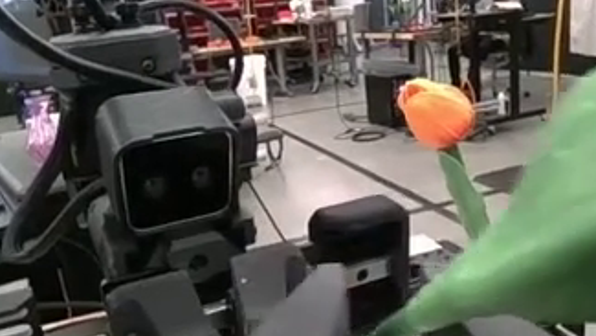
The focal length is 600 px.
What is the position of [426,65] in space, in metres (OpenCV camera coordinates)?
(1.132, -0.897, 5.180)

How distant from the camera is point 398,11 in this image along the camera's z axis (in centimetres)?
530.5

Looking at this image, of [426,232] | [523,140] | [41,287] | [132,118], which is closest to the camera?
[132,118]

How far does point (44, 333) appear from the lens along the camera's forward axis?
9.18 inches

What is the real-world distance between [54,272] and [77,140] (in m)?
0.705

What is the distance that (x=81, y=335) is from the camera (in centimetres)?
24.1

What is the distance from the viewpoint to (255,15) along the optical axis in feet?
18.027

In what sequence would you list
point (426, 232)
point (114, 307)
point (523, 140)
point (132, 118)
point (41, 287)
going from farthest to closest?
point (523, 140) > point (426, 232) > point (41, 287) > point (132, 118) > point (114, 307)

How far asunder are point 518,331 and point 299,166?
4.508m

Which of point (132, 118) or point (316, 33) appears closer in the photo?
point (132, 118)

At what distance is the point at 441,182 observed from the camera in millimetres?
3808

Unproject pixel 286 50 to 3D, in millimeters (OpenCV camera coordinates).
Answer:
(-94, -1096, 5610)

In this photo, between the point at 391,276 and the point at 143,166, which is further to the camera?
the point at 391,276

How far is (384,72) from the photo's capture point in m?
5.195

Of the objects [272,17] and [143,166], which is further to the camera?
[272,17]

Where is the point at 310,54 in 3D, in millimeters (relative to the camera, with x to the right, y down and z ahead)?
(129, -1060, 5591)

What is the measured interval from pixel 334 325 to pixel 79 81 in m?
0.254

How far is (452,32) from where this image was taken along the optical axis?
4881 millimetres

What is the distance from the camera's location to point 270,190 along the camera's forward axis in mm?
4122

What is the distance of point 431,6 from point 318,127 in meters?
1.450

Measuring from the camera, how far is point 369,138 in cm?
509.1

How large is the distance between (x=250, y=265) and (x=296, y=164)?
4411 mm

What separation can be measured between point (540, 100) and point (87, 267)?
16.384 feet
